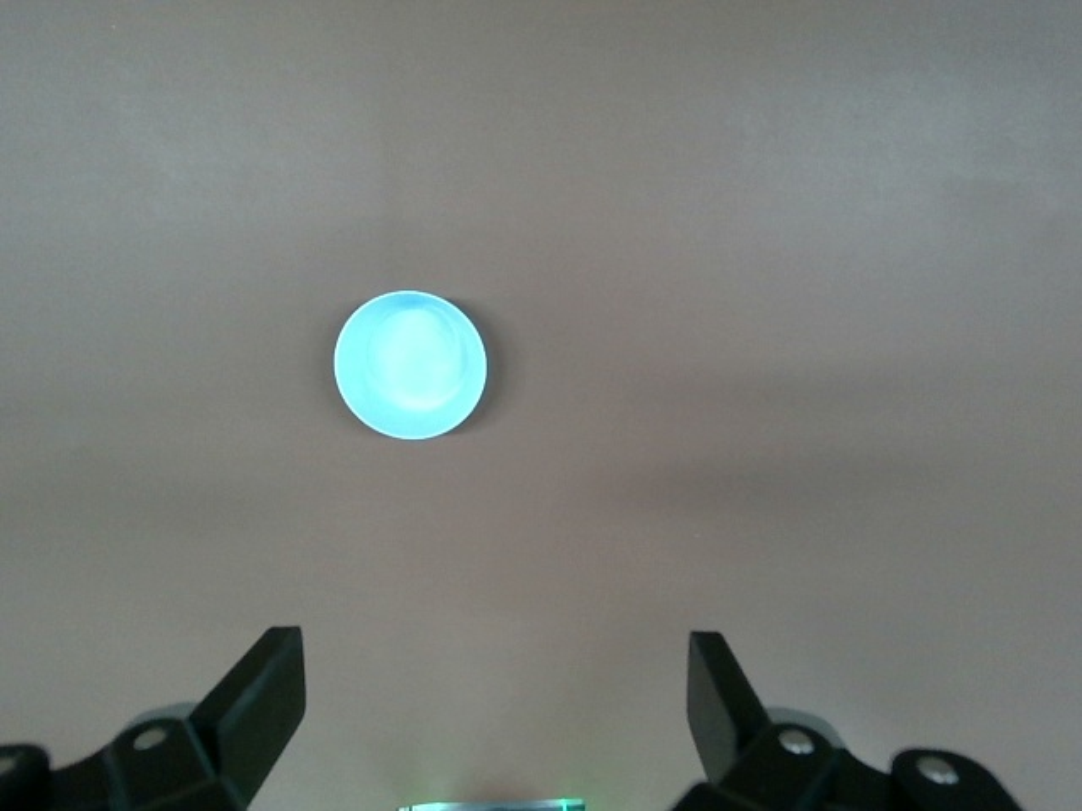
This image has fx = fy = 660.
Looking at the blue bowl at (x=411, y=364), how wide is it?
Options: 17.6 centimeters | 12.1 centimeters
12.1 centimeters
